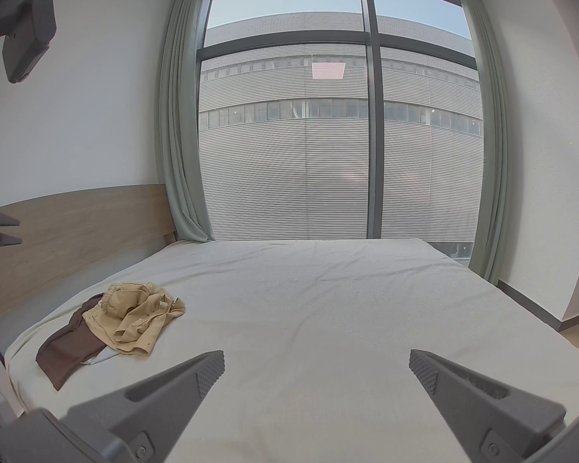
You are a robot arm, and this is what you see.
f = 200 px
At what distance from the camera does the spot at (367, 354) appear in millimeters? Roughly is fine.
about 382 mm

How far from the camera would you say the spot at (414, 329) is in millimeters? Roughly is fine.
about 432 mm

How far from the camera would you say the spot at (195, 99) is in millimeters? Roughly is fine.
about 1397 mm

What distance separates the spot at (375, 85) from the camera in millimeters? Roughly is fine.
about 1196 mm

